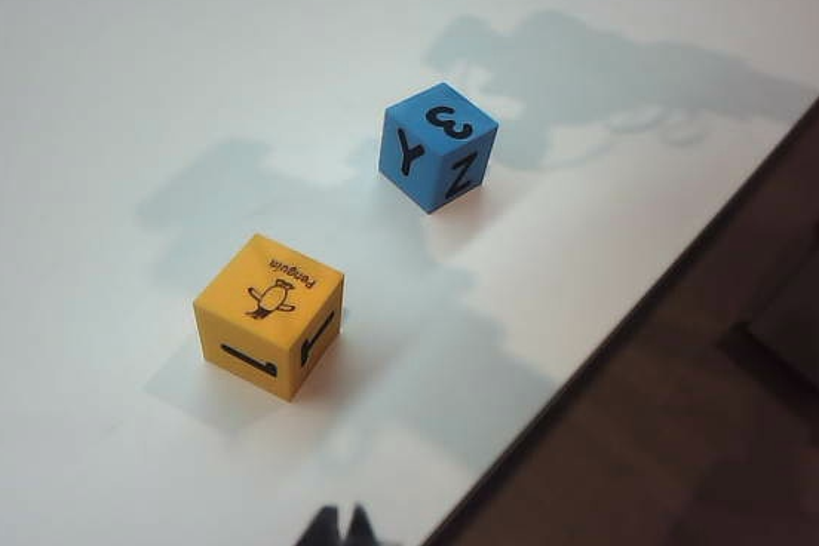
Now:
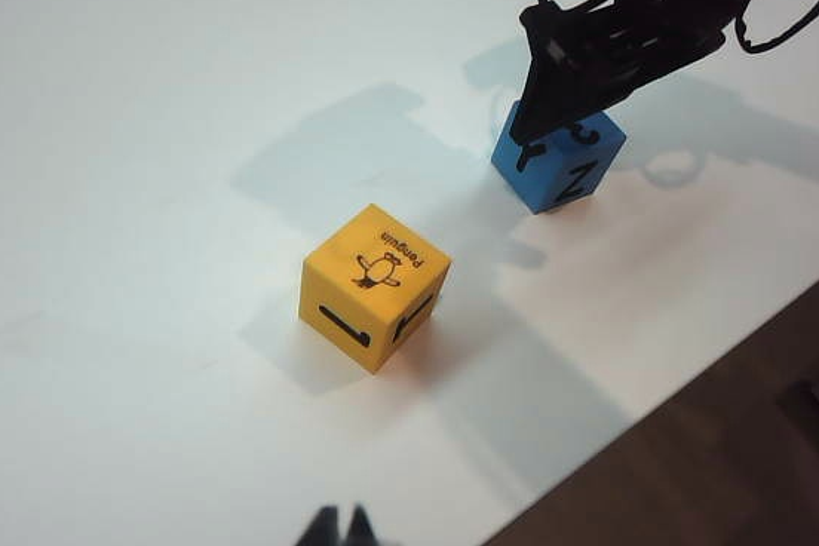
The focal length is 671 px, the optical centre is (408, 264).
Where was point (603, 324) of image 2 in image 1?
[510, 306]
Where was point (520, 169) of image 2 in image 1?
[405, 173]
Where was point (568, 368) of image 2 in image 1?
[483, 356]
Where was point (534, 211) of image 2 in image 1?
[428, 210]
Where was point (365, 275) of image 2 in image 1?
[258, 306]
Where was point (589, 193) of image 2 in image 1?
[478, 184]
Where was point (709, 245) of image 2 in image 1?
[600, 212]
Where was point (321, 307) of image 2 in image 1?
[222, 346]
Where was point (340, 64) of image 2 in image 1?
[214, 100]
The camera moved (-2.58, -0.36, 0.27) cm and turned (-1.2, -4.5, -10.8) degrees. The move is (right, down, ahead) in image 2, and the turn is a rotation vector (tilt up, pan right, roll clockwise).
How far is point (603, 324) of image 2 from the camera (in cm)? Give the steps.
Same point in image 1: (510, 306)
Lens distortion: small
Without the rotation = (510, 306) rotated by (1.2, 4.5, 10.8) degrees = (556, 316)
Disparity in x = 556 - 603 = -47 px
Pixels from centre = 556 - 408 = 148 px
Depth = (focal length * move right - pixels from centre * move ahead) / disparity = (671 * (-2.58) - 148 * 0.27) / (-47) = (-1731.18 - 39.96) / (-47) = -1771.14 / (-47) = 37.7 cm
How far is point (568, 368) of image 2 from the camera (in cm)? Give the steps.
Same point in image 1: (483, 356)
Lens distortion: small
Without the rotation = (483, 356) rotated by (1.2, 4.5, 10.8) degrees = (519, 360)
Disparity in x = 519 - 568 = -49 px
Pixels from centre = 519 - 408 = 111 px
Depth = (focal length * move right - pixels from centre * move ahead) / disparity = (671 * (-2.58) - 111 * 0.27) / (-49) = (-1731.18 - 29.97) / (-49) = -1761.15 / (-49) = 35.9 cm
